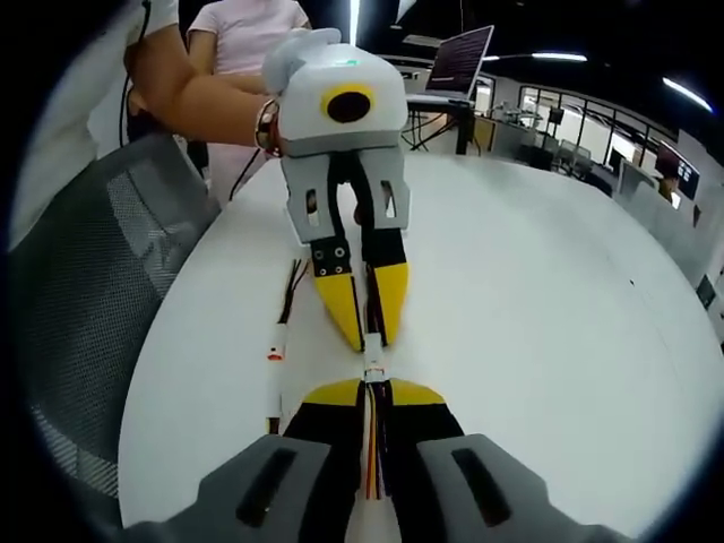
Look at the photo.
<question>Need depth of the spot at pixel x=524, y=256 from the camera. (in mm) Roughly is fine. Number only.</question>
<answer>224</answer>
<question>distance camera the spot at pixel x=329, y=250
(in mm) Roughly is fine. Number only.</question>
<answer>137</answer>
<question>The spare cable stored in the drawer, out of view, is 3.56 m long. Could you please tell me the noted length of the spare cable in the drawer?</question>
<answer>3.56 m</answer>
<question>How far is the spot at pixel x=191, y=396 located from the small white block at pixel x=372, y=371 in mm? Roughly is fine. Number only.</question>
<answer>125</answer>
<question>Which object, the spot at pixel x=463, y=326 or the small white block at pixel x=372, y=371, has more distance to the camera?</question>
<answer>spot at pixel x=463, y=326</answer>
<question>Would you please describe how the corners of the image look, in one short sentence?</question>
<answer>The corners are darkened by the rounded edge of a wide-angle lens view.</answer>
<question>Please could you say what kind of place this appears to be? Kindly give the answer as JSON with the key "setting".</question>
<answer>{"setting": "indoor office or workspace"}</answer>
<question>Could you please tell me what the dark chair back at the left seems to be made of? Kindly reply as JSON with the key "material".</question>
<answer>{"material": "mesh fabric"}</answer>
